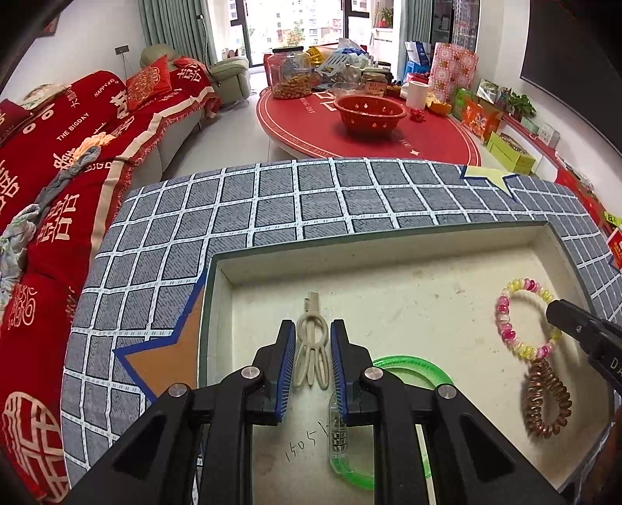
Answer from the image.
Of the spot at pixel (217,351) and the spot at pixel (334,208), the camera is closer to the spot at pixel (217,351).
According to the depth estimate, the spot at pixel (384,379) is 7 centimeters from the camera.
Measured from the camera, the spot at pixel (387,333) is 13 centimeters away.
